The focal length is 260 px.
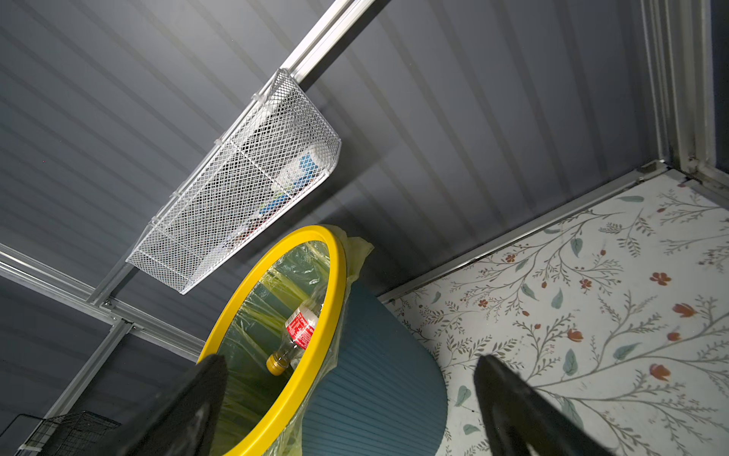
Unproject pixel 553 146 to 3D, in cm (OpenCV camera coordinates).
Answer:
(32.6, -11.4, 41.1)

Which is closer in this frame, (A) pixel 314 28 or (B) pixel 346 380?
(B) pixel 346 380

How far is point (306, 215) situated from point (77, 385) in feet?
2.234

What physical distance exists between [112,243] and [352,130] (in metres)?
0.608

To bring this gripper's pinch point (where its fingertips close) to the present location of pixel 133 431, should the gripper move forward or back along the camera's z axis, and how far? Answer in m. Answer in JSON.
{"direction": "back", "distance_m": 0.033}

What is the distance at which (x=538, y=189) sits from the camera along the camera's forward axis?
1.508 feet

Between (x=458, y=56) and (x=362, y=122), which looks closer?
(x=458, y=56)

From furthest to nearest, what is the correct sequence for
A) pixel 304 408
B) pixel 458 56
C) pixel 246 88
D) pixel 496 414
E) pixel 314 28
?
pixel 246 88 → pixel 458 56 → pixel 314 28 → pixel 304 408 → pixel 496 414

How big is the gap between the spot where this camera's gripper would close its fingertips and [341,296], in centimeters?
15.2

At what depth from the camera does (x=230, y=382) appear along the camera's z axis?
36.4 cm

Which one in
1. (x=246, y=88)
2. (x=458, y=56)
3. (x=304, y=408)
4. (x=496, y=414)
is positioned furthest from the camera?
(x=246, y=88)

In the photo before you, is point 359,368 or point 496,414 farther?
point 359,368

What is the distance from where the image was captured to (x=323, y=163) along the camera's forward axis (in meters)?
0.312

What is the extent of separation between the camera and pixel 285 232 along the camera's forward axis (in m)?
0.545

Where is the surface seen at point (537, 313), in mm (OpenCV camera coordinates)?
(281, 128, 384)

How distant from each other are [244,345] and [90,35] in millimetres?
458

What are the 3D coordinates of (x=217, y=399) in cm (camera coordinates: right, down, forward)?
(-4.6, 5.8, 8.9)

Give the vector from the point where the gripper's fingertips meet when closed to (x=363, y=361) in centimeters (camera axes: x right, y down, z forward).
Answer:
(1.4, 8.7, 17.7)

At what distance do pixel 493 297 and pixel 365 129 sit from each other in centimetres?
34.6

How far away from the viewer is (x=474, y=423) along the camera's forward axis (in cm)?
35.9

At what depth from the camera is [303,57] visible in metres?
0.336

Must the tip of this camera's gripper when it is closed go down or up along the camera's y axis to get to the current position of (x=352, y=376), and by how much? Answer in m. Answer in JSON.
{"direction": "down", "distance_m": 0.095}

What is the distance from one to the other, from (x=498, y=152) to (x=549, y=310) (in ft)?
0.786

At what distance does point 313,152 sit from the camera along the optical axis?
1.038 ft

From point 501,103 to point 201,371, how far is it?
1.477ft

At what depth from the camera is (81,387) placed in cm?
60.9

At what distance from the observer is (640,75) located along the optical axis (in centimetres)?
34.7
